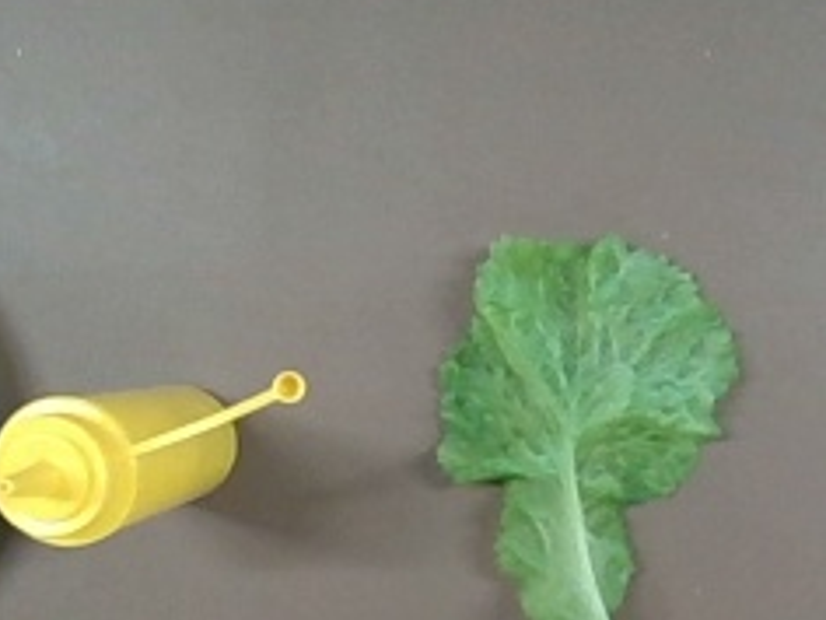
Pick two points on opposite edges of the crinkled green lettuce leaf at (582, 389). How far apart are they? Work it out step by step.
Physical size ≈ 14.1 cm
Endpoints: (506, 577), (640, 249)
Size in the image = √((640 − 506)² + (577 − 249)²) = 354 px
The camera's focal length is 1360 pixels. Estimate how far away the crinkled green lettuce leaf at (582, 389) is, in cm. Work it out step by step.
Distance = focal length × physical size / size in the image = 1360 × 14.1 / 354 = 54.2 cm
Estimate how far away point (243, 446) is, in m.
0.563
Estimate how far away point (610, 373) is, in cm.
53.7
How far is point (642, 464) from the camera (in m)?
0.551
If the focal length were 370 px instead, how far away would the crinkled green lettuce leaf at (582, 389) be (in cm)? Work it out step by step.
Distance = focal length × physical size / size in the image = 370 × 14.1 / 354 = 14.7 cm
